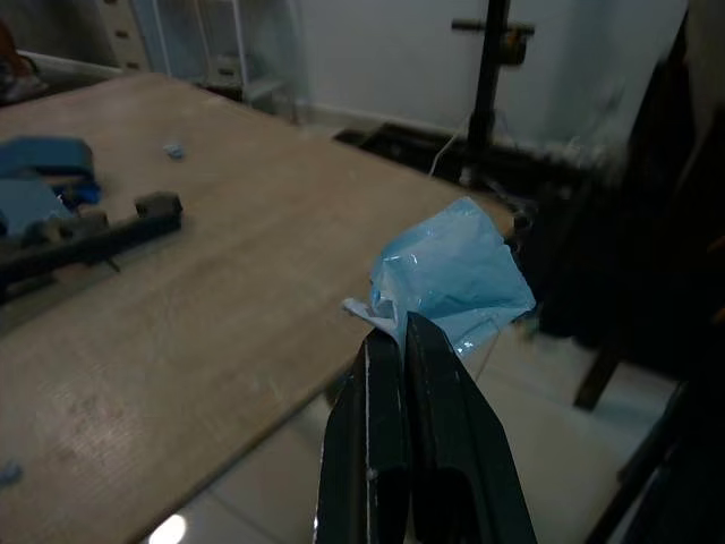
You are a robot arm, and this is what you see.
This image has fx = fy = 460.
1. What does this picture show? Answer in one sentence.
It shows a robot-style gripper pinching a light blue piece of plastic beside a wooden-looking table in a dimly lit room.
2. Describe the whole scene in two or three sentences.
A dark two-fingered gripper holds a crumpled, shiny light blue piece of plastic near the edge of a light brown table. On the left of the table are some blue objects and a long dark object, with a few small bits scattered elsewhere. Beyond the table are a pale tiled floor, a light wall and a dark upright stand, all in dim light.
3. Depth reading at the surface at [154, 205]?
341 millimetres
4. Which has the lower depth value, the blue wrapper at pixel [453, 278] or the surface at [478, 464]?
the surface at [478, 464]
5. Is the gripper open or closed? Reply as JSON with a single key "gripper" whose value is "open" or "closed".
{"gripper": "closed"}
